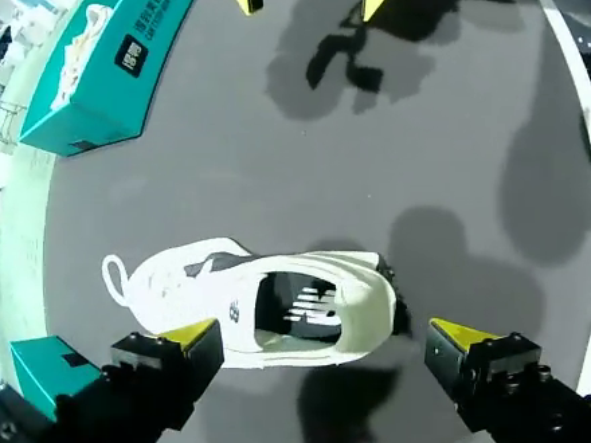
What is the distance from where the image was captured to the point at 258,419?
0.275 meters

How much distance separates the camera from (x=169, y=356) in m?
0.073

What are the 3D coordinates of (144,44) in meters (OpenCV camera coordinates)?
(-0.246, -0.269, 0.333)

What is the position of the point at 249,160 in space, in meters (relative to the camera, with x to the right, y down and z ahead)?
(-0.053, -0.068, 0.312)

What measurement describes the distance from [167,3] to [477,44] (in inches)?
19.07

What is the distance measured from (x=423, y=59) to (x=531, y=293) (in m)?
0.283

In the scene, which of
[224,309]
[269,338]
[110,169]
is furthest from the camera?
[110,169]

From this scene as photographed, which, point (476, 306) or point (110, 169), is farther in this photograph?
point (110, 169)

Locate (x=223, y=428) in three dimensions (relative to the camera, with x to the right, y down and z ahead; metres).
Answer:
(-0.103, 0.265, 0.288)

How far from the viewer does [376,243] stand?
10.21 inches

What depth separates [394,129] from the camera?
0.266m

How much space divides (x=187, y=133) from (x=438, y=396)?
42.9 cm

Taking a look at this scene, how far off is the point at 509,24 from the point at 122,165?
60.3cm

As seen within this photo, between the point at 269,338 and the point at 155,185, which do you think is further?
the point at 155,185

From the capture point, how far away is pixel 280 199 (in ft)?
0.966

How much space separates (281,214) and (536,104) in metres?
0.321

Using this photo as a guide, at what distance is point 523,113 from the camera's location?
22.1cm

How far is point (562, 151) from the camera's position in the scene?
20.2 cm

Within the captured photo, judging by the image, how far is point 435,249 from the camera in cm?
24.2

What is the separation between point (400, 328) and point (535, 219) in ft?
0.583

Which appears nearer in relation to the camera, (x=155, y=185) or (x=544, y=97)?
(x=544, y=97)

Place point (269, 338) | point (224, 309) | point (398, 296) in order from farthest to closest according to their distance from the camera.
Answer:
point (398, 296) → point (269, 338) → point (224, 309)

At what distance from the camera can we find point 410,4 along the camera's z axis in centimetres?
27.4
